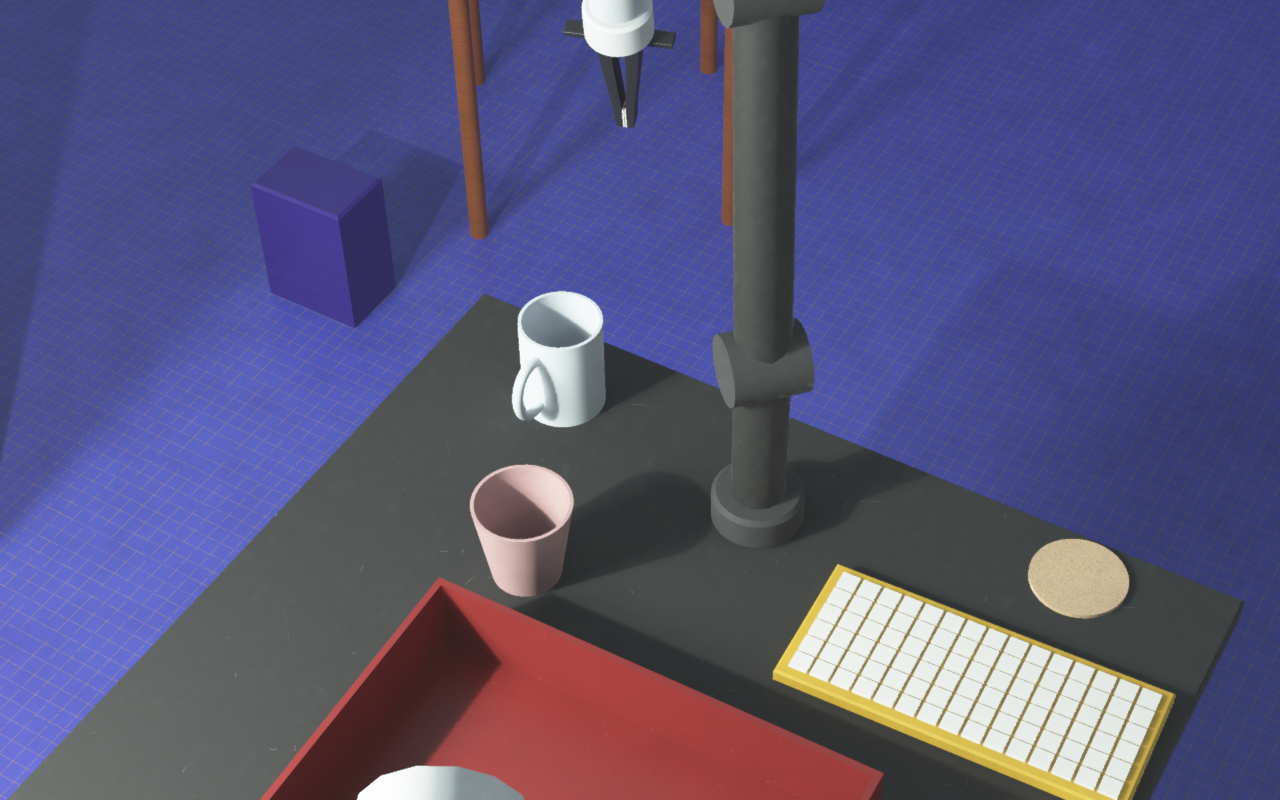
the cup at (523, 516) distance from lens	1.81 metres
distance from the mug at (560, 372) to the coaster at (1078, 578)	0.49 metres
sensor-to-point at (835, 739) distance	1.68 metres
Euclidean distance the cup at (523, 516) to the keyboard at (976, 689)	0.42 metres
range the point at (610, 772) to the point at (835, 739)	0.18 metres
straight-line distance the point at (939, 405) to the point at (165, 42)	1.49 metres
